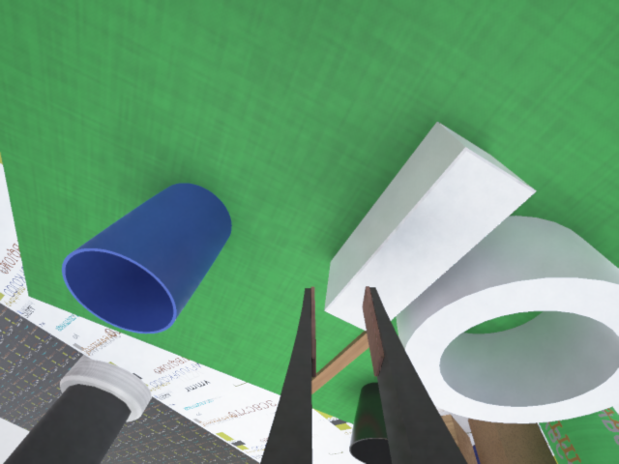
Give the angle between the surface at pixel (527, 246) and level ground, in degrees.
About 90 deg

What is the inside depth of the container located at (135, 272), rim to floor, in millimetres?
About 61 millimeters

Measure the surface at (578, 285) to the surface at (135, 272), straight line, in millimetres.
About 205 millimeters

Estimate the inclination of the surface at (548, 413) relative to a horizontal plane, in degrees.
About 0 deg

